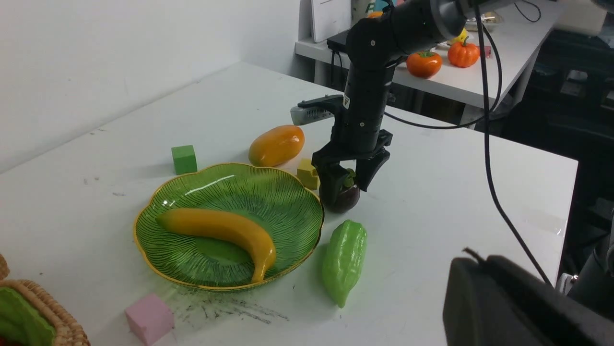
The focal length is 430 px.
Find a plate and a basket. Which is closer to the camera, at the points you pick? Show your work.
Plate: pixel (259, 192), depth ≈ 61.0 cm
Basket: pixel (52, 308), depth ≈ 34.7 cm
Compare the depths: 34.7 < 61.0
Closer: basket
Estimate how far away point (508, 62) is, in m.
1.006
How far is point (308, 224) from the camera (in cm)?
55.7
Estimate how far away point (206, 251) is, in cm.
53.1
